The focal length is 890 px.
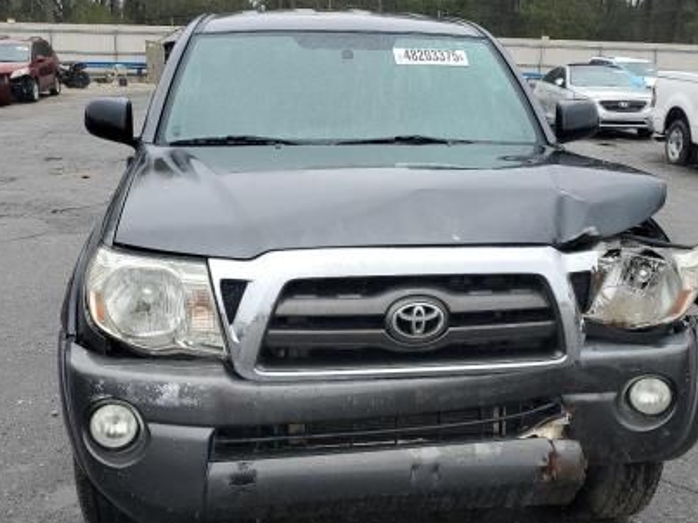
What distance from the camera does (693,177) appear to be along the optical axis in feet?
41.2

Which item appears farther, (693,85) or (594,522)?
(693,85)

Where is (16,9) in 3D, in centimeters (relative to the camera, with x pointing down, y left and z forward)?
(-1620, 2142, 5802)

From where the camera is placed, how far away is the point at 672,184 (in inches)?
465

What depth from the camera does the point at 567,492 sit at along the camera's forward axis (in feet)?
8.28

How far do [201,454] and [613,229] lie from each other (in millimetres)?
1355

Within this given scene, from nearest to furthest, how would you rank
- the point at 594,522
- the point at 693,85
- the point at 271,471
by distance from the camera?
the point at 271,471, the point at 594,522, the point at 693,85

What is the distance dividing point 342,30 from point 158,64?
1302 inches

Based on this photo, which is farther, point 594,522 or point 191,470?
point 594,522

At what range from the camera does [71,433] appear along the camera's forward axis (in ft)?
7.98

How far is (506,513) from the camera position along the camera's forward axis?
3339mm

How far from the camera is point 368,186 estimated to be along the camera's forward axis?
8.88ft

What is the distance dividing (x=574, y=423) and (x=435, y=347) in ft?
1.52

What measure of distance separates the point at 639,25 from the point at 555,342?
6450cm

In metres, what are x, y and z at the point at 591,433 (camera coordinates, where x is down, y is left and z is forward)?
(0.49, -0.69, 2.50)

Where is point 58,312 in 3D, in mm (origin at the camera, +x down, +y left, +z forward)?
(339, 1914, 5836)

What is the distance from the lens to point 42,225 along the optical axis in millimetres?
8639

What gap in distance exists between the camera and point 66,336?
255 cm

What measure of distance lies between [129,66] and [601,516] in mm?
38493

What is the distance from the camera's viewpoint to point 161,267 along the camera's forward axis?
242 cm

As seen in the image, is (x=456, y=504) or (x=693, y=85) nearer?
(x=456, y=504)

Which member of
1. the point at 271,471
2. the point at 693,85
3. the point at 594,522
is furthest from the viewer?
the point at 693,85

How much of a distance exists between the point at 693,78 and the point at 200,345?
12.0m
